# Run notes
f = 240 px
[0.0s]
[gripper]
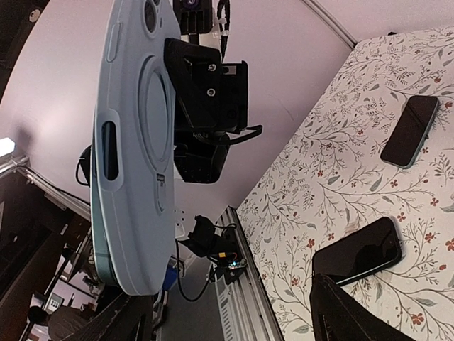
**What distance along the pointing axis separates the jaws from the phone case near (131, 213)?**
About 0.005 meters

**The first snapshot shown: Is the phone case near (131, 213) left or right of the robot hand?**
Left

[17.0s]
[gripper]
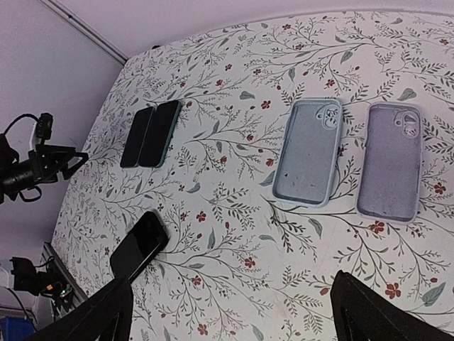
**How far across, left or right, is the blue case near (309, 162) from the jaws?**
Right by 0.104 meters

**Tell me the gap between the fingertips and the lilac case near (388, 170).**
About 0.243 meters

